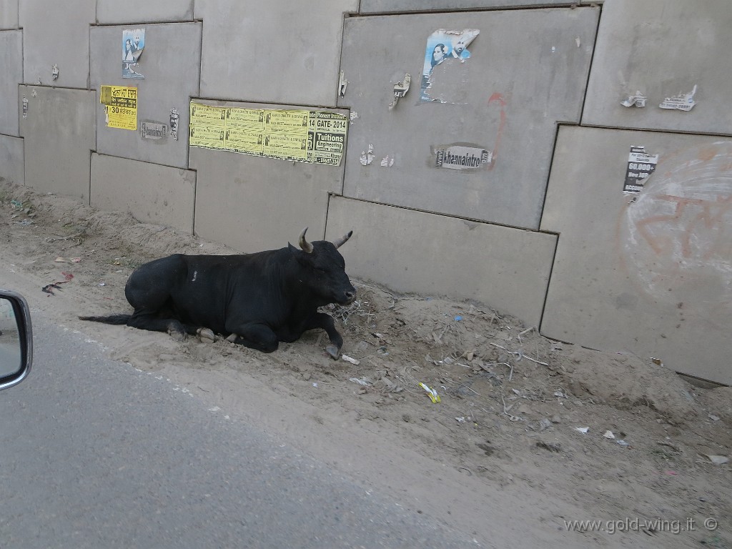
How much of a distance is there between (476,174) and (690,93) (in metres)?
1.84

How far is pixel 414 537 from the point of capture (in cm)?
278

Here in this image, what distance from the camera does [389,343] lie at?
5422 mm

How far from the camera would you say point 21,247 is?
25.4ft

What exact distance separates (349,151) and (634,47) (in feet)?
9.67

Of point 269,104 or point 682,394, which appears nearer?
point 682,394

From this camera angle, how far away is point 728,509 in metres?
3.29

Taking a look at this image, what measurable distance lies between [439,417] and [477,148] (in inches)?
103

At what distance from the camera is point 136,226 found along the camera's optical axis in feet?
28.2

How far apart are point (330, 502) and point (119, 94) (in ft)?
26.3

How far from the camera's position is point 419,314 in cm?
554

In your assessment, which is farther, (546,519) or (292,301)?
(292,301)

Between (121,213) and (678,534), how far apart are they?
333 inches

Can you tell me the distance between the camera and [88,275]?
6.82 meters

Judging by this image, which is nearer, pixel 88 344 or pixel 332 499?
pixel 332 499

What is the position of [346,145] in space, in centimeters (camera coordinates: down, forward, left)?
(-142, 638, 22)

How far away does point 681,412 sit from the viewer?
14.1ft

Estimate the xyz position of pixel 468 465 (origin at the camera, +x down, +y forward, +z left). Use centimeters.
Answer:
(116, 352, -62)

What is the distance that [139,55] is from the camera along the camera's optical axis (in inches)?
335

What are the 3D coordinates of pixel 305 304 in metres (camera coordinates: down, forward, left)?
(0.27, 5.26, 0.55)

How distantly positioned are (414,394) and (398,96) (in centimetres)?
308

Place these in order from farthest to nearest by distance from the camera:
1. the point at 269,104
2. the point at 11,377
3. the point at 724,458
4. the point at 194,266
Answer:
the point at 269,104 > the point at 194,266 > the point at 724,458 > the point at 11,377

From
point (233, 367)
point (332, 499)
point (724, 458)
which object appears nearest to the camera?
point (332, 499)
